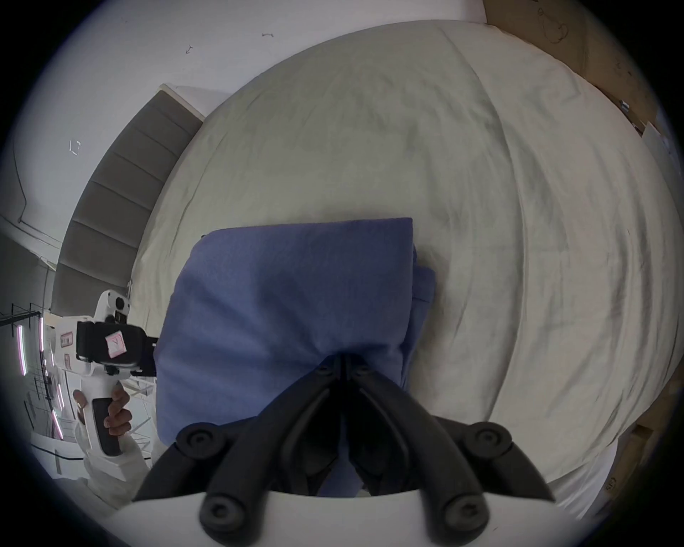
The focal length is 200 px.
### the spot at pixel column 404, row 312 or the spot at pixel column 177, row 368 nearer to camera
spot at pixel column 404, row 312

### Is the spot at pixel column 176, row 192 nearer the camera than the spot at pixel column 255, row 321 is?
Nope.

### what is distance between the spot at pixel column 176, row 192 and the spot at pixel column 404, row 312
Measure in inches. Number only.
23.9

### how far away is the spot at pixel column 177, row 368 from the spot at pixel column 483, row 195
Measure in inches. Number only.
11.0

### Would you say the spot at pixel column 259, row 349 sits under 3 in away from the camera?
Nope.

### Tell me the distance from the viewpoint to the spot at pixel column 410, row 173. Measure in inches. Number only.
5.4

